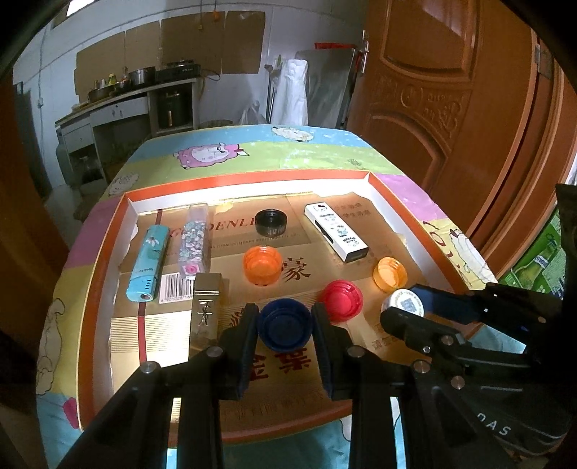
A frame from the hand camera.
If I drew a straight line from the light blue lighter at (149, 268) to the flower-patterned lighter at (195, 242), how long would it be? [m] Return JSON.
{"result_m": 0.045}
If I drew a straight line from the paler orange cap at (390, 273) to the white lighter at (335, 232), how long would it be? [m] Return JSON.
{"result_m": 0.061}
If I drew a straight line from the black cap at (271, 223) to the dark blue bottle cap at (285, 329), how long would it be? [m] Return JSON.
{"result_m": 0.109}
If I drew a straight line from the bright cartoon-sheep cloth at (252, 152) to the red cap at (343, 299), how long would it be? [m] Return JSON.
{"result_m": 0.295}
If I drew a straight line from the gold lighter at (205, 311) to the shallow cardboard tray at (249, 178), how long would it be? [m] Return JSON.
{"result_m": 0.156}
